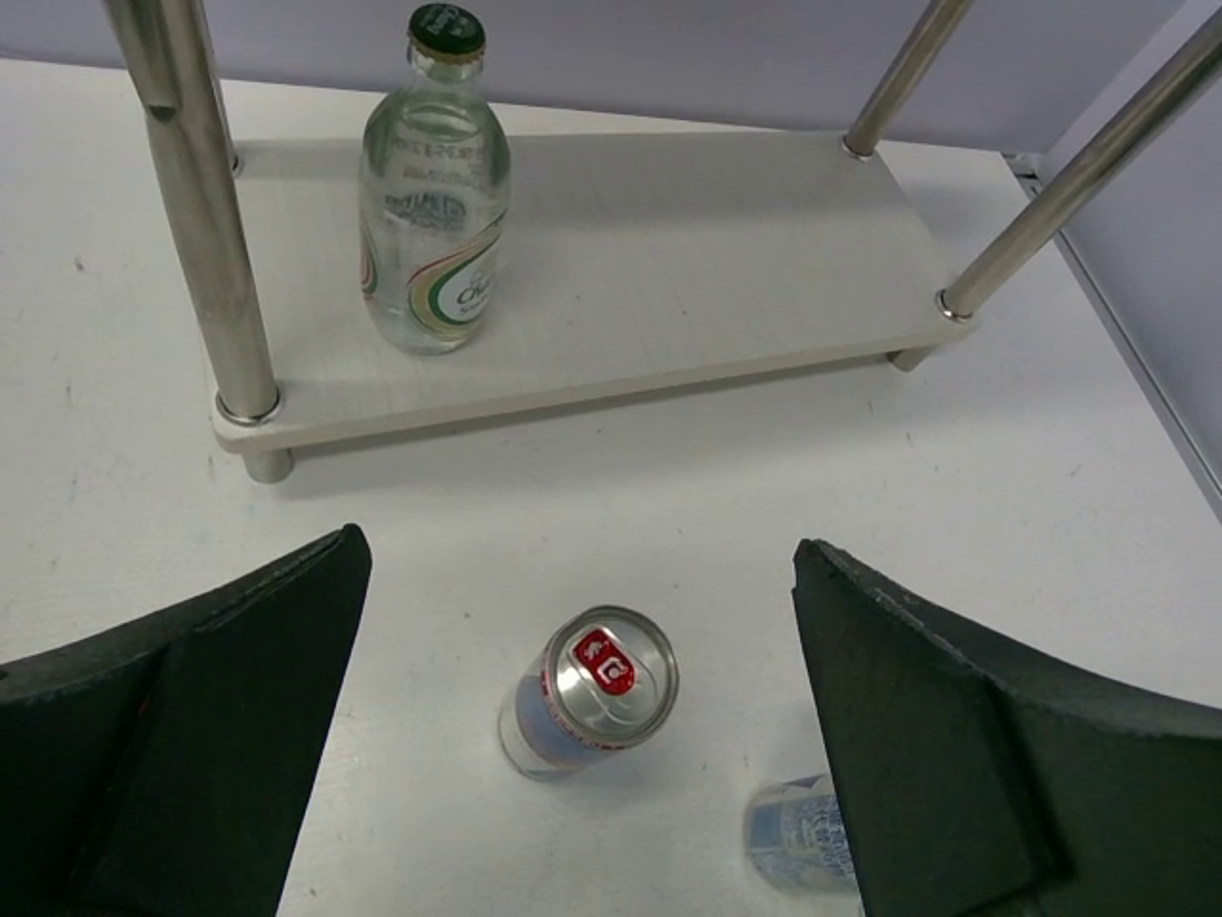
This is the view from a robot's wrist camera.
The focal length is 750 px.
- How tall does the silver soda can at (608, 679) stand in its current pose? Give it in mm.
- 133mm
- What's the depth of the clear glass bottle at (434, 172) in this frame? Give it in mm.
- 300mm
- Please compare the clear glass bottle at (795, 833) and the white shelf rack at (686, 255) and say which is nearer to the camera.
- the clear glass bottle
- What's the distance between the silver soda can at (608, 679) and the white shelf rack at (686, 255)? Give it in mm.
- 305mm
